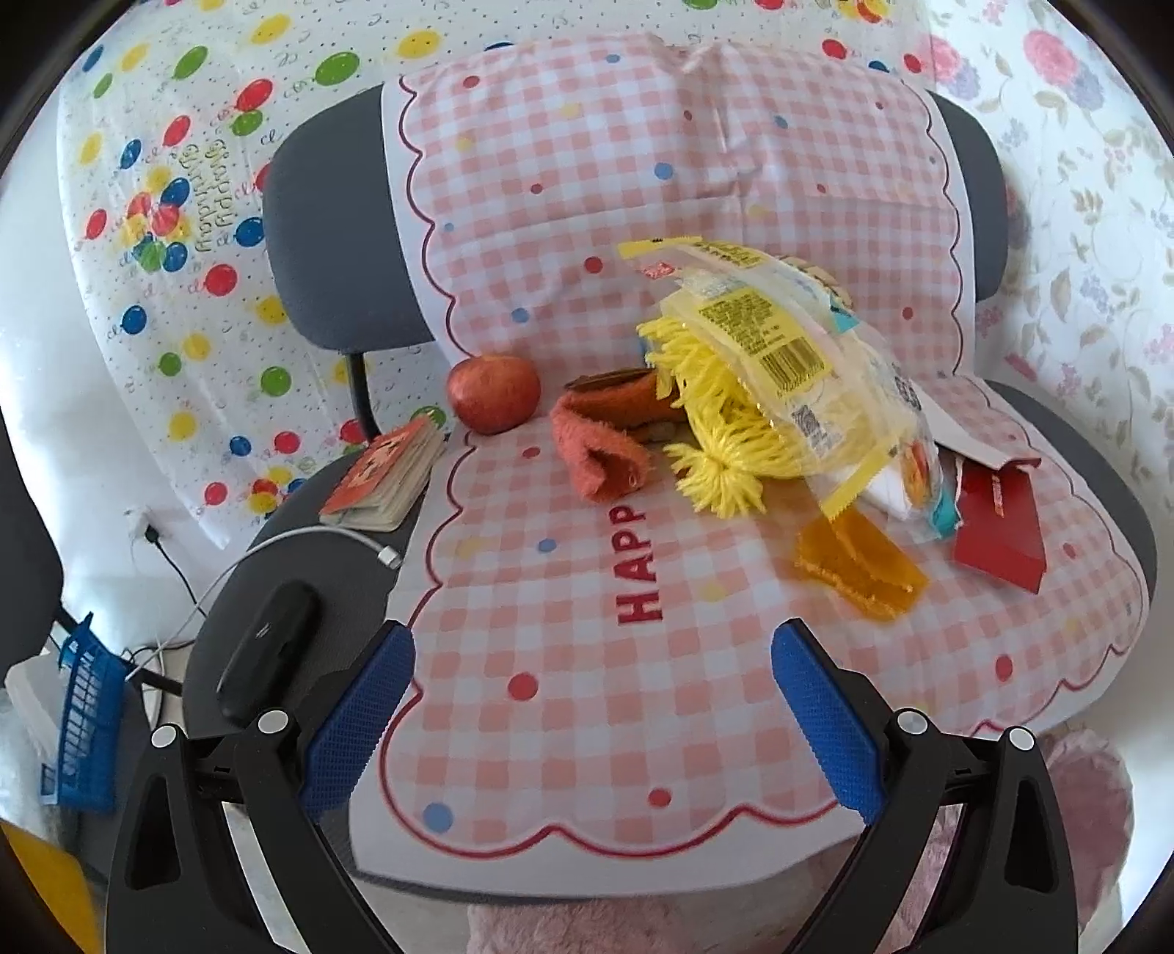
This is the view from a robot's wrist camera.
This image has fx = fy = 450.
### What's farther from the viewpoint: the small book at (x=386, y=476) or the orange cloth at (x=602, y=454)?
The small book.

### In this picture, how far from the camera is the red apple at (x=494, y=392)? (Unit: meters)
0.355 m.

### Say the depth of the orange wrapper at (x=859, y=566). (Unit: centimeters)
20.4 cm.

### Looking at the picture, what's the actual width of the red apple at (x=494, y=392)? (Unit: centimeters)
8.0 cm.

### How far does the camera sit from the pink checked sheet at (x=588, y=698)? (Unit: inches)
7.6 in.

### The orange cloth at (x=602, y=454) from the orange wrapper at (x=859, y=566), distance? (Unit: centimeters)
15.5 cm.

